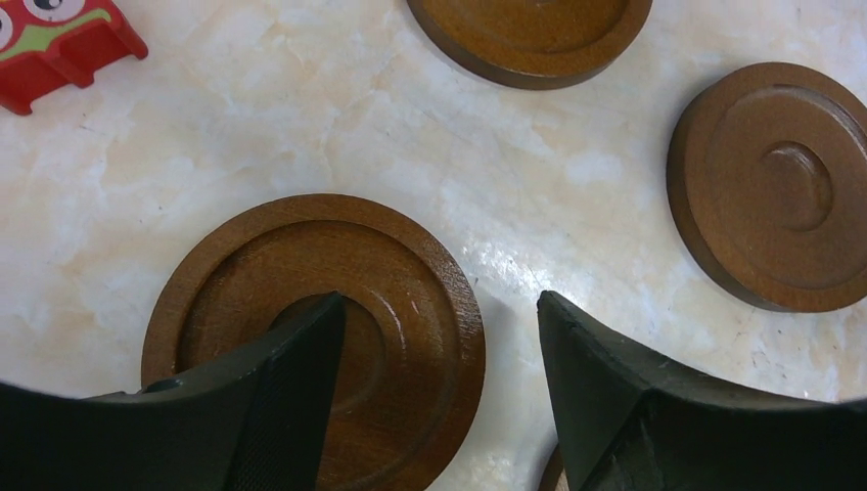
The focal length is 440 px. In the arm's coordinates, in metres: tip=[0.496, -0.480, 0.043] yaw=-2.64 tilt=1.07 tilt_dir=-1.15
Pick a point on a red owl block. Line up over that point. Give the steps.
Red owl block: at (64, 36)
Where the gripper would land: (438, 303)
Error right in the image ~ -0.122 m
Error up in the image ~ 0.082 m
Image right, in the arm's axes = (cos(yaw), sin(yaw)) = (cos(-2.64), sin(-2.64)) = (-0.877, -0.481)
Image up, in the arm's axes = (-sin(yaw), cos(yaw)) = (0.481, -0.877)
Move = error right * image right + error up * image up = -0.122 * (-0.877, -0.481) + 0.082 * (0.481, -0.877) = (0.146, -0.013) m
Target = tip + move = (0.496, -0.480) + (0.146, -0.013) = (0.642, -0.493) m
Distance to move = sqrt(0.146**2 + (-0.013)**2) = 0.147 m
Lined up before the move (within 0.02 m)? 0.147 >= 0.02, so no
